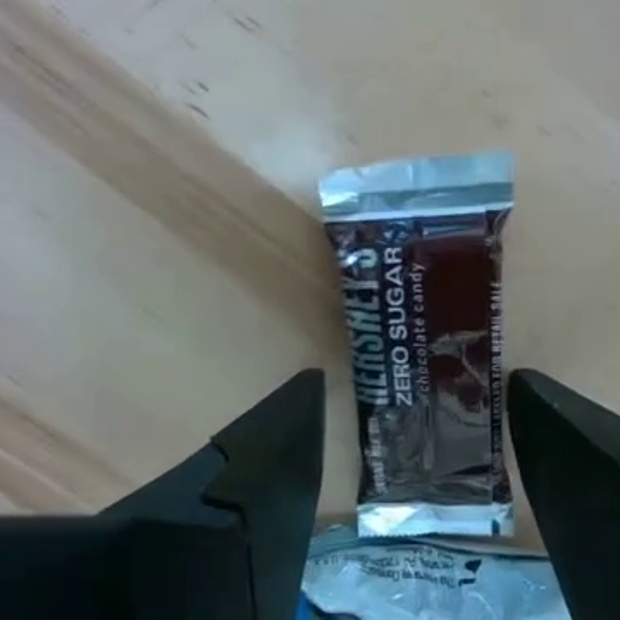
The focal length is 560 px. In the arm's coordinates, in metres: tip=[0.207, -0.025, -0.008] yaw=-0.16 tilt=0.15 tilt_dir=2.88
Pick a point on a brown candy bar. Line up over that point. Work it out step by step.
Brown candy bar: at (419, 353)
Going straight down, the gripper lands at: (433, 401)
Error right in the image ≈ -0.002 m
Error up in the image ≈ 0.013 m
Image right, in the arm's axes = (cos(yaw), sin(yaw)) = (cos(-0.16), sin(-0.16)) = (0.987, -0.159)
Image up, in the arm's axes = (-sin(yaw), cos(yaw)) = (0.159, 0.987)
Move = error right · image right + error up · image up = -0.002 · (0.987, -0.159) + 0.013 · (0.159, 0.987) = (0.000, 0.013) m
New position = tip + move = (0.207, -0.025) + (0.000, 0.013) = (0.207, -0.012) m
Length of the move = √(0.000² + 0.013²) = 0.013 m
Already lined up (within 0.02 m)? 0.013 < 0.02, so yes
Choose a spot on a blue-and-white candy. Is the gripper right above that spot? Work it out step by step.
Blue-and-white candy: at (409, 577)
Going straight down, the gripper lands at: (433, 401)
Error right in the image ≈ -0.002 m
Error up in the image ≈ -0.036 m
Image right, in the arm's axes = (cos(yaw), sin(yaw)) = (cos(-0.16), sin(-0.16)) = (0.987, -0.159)
Image up, in the arm's axes = (-sin(yaw), cos(yaw)) = (0.159, 0.987)
Move = error right · image right + error up · image up = -0.002 · (0.987, -0.159) + (-0.036) · (0.159, 0.987) = (-0.008, -0.035) m
New position = tip + move = (0.207, -0.025) + (-0.008, -0.035) = (0.199, -0.060) m
Length of the move = √((-0.008)² + (-0.035)²) = 0.036 m
Lined up (within 0.02 m)? 0.036 ≥ 0.02, so no
